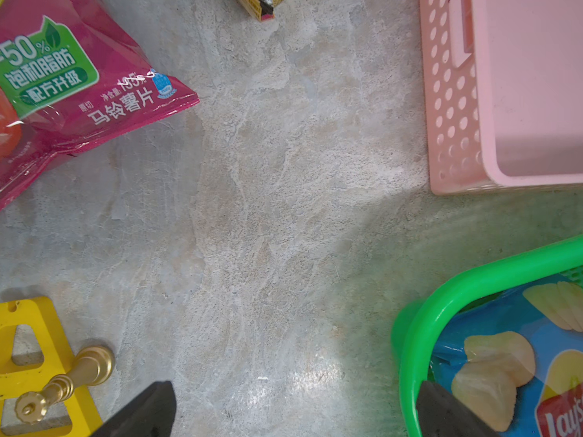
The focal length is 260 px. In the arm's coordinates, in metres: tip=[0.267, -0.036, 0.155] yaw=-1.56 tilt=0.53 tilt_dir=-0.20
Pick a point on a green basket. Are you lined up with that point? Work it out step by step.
Green basket: at (502, 277)
Spot straight below the gripper: (278, 307)
Offset right in the picture ≈ 0.129 m
Offset up in the picture ≈ 0.032 m
Picture right, in the arm's axes = (cos(yaw), sin(yaw)) = (cos(-1.56), sin(-1.56)) = (0.011, -1.000)
Picture up, in the arm's axes = (-sin(yaw), cos(yaw)) = (1.000, 0.011)
Move = offset right × picture right + offset up × picture up = 0.129 × (0.011, -1.000) + 0.032 × (1.000, 0.011) = (0.033, -0.129) m
Goal = tip + move = (0.267, -0.036) + (0.033, -0.129) = (0.300, -0.165) m
Length of the move = √(0.033² + (-0.129)²) = 0.133 m
Lined up (within 0.02 m)? 0.133 ≥ 0.02, so no
